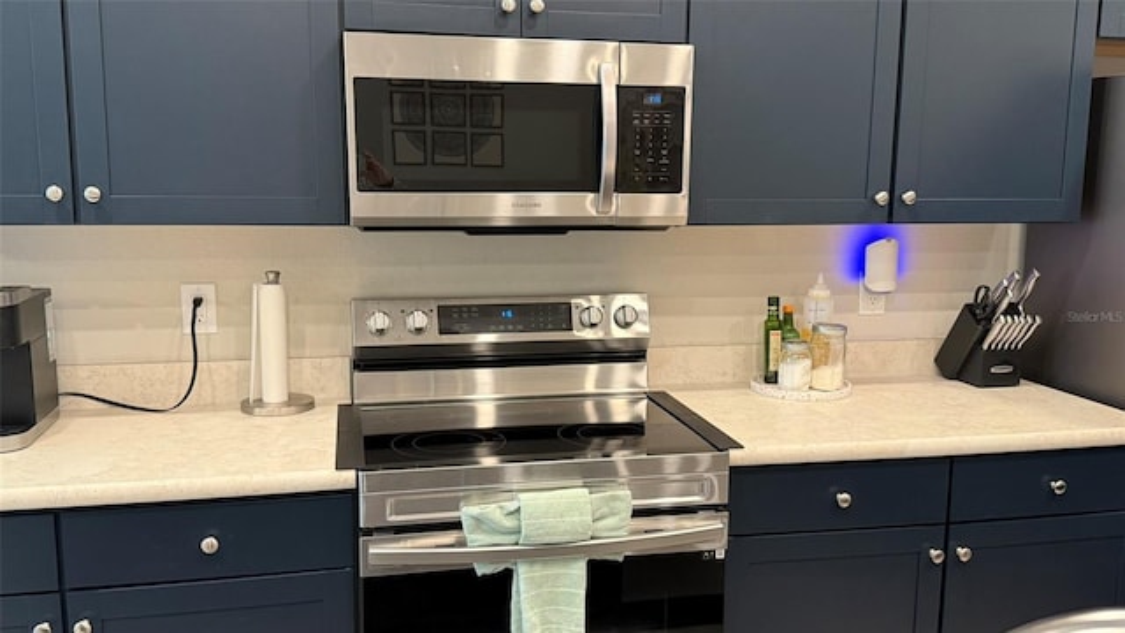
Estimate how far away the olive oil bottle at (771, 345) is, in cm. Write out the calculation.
Endpoints: (772, 295), (771, 384)
Real size ≈ 23.1 cm
Size in pixels = √((772 − 771)² + (384 − 295)²) = 89 px
Focal length ≈ 930 px
Depth = focal length × real size ÷ size in pixels = 930 × 23.1 ÷ 89 = 241.4 cm
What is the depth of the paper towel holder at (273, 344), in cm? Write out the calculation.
Endpoints: (278, 270), (277, 416)
Real size ≈ 33.3 cm
Size in pixels = √((278 − 277)² + (416 − 270)²) = 146 px
Depth = focal length × real size ÷ size in pixels = 930 × 33.3 ÷ 146 = 212.1 cm
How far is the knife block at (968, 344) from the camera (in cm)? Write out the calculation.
Endpoints: (934, 357), (1019, 357)
Real size ≈ 22.3 cm
Size in pixels = 1019 − 934 = 85 px
Depth = focal length × real size ÷ size in pixels = 930 × 22.3 ÷ 85 = 244.0 cm
